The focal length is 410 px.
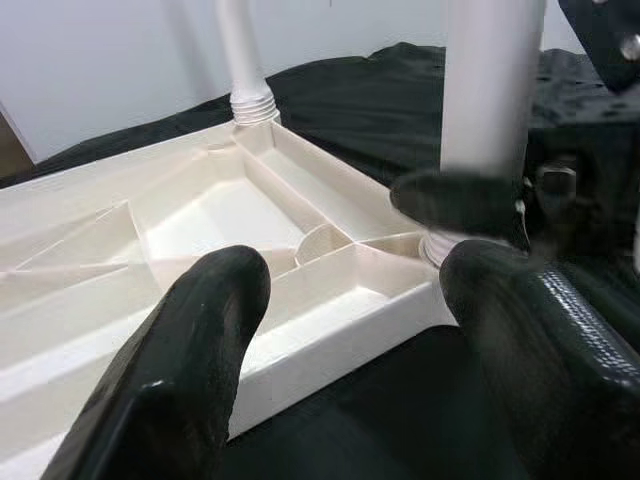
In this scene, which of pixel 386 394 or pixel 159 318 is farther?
pixel 386 394

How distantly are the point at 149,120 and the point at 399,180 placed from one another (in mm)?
502

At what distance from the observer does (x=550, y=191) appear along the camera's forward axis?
0.124 metres

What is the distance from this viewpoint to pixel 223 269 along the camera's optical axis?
81 millimetres

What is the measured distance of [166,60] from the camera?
0.517 m

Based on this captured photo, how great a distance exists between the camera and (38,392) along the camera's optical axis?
13.9 cm

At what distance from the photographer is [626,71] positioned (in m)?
0.110

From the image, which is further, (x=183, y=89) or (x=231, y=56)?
(x=183, y=89)

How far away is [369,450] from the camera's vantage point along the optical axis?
0.131 m

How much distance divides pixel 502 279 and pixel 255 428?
0.106 metres

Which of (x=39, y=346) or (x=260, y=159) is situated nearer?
(x=39, y=346)

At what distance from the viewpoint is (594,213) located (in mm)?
125

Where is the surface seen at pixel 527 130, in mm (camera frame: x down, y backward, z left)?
(-33, -113, -59)

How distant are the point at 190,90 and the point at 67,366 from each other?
1.526 feet

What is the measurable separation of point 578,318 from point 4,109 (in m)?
0.629

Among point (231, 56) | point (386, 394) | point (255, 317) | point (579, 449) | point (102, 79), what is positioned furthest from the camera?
point (102, 79)

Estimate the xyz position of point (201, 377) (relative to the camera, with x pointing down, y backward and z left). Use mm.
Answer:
(20, -60, 18)

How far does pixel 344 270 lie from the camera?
0.557ft

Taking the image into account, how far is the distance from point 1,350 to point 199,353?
0.527ft

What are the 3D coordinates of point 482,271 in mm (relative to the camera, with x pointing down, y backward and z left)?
(5, -79, -32)

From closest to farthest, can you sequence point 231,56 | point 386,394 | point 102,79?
point 386,394, point 231,56, point 102,79

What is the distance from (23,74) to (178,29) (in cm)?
19.2

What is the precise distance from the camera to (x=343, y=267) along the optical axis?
168 mm
